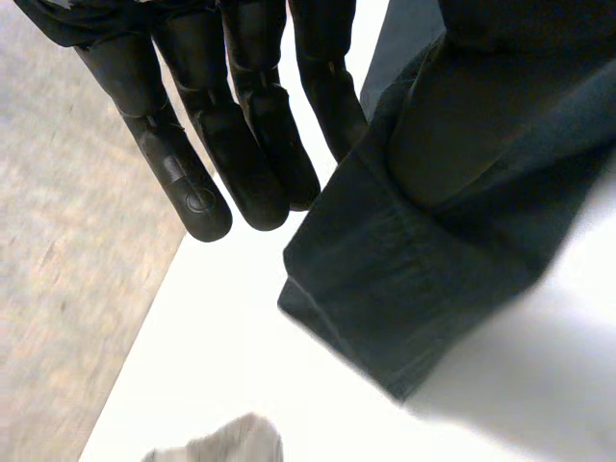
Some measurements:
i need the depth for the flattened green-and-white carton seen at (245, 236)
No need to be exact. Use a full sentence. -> I don't see the flattened green-and-white carton anywhere in the frame.
Where in the image can you see a grey cloth? -> (226, 446)
From this vantage point, how far off is the spot at (11, 339)? No need to be exact. Tell me briefly. -> Depth: 43 cm.
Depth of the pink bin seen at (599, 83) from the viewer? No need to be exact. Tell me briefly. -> This photo doesn't show any pink bin.
